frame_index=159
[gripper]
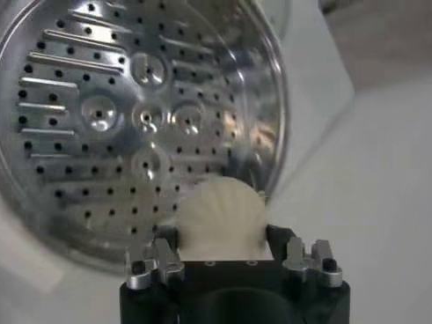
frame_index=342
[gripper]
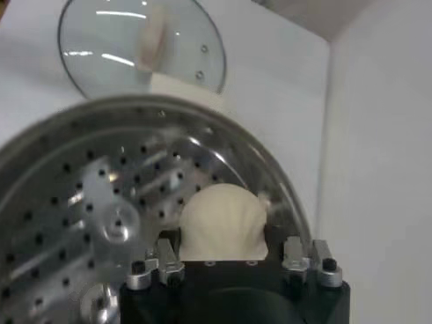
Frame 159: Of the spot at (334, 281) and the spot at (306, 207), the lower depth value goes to the spot at (334, 281).
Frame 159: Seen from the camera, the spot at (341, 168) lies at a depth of 0.597 m.
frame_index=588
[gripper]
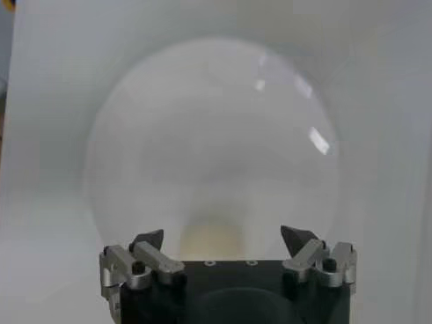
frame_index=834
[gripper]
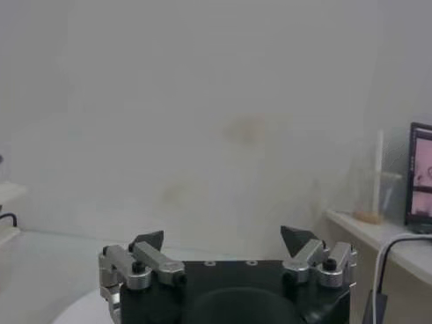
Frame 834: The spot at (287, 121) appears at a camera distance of 0.714 m.
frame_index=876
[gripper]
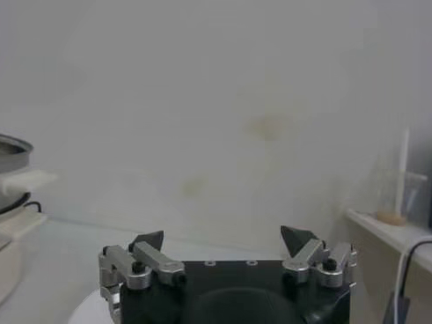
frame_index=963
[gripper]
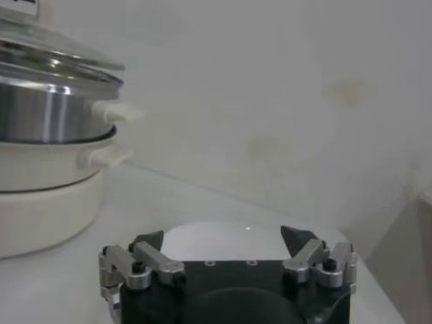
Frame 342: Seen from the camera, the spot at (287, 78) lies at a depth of 0.609 m.
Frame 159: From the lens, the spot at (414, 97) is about 0.639 m away.
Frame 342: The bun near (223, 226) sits 0.227 m from the camera.
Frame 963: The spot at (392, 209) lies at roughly 0.705 m from the camera.
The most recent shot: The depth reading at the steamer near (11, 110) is 0.275 m.
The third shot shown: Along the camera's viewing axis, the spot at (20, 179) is 0.303 m out.
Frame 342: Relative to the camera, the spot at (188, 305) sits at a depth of 0.129 m.
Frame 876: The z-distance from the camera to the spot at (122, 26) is 0.657 m.
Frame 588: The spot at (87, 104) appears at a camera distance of 0.321 m.
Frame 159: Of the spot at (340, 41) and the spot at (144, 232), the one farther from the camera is the spot at (340, 41).
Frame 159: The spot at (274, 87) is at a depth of 0.341 m.
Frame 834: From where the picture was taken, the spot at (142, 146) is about 0.685 m away.
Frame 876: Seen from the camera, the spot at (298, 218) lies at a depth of 0.742 m.
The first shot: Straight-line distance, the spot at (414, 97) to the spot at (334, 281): 0.651 m.
